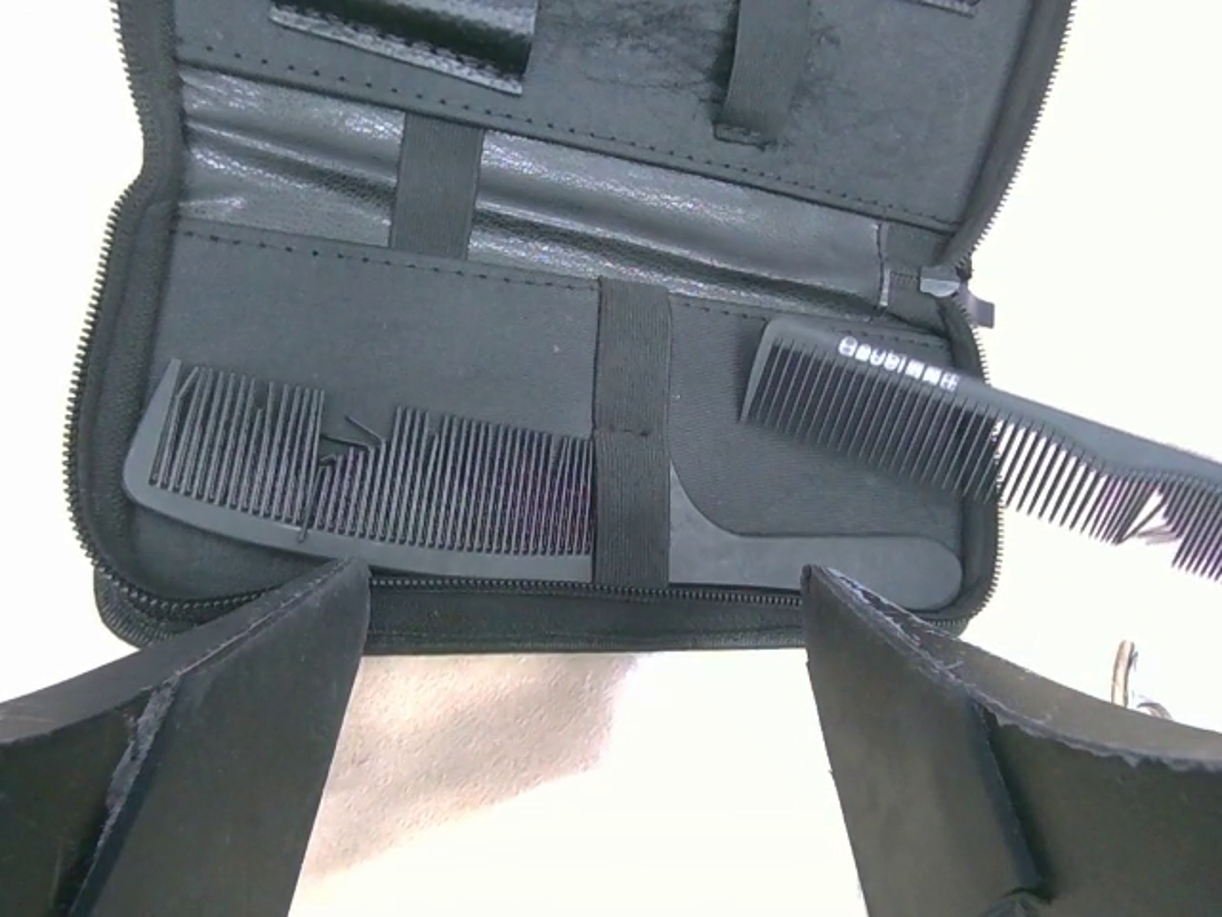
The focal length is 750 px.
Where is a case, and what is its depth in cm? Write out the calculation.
Location: (451, 266)
Opposite edges: (88, 325), (976, 325)
Size in pixels = 976 − 88 = 888 px
Actual size ≈ 21.7 cm
Depth = focal length × actual size / size in pixels = 750 × 21.7 / 888 = 18.3 cm
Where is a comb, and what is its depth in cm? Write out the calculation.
Location: (447, 495)
Opposite edges: (134, 437), (591, 524)
Size in pixels = √((591 − 134)² + (524 − 437)²) = 465 px
Actual size ≈ 9.5 cm
Depth = focal length × actual size / size in pixels = 750 × 9.5 / 465 = 15.3 cm
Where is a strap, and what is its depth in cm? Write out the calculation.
Location: (634, 310)
Opposite edges: (632, 283), (632, 585)
Size in pixels = 585 − 283 = 302 px
Actual size ≈ 7.4 cm
Depth = focal length × actual size / size in pixels = 750 × 7.4 / 302 = 18.4 cm
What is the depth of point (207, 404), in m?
0.151
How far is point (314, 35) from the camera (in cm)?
16.1
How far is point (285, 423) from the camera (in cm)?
15.5
